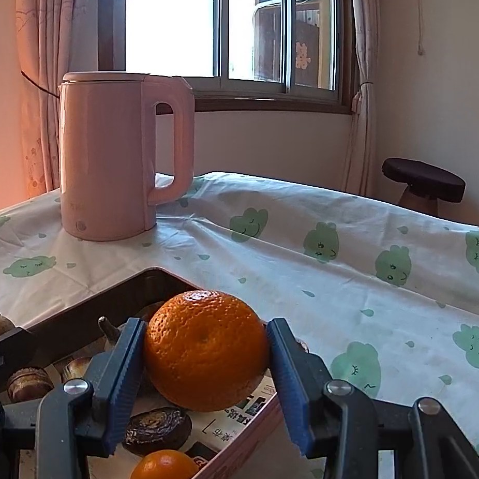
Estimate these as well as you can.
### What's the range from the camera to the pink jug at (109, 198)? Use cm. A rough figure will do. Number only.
38

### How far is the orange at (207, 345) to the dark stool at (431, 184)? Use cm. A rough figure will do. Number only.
197

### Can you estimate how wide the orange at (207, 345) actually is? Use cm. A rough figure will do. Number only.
4

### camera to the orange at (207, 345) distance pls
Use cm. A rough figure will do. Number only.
10

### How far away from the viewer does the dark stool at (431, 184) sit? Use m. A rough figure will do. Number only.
1.49

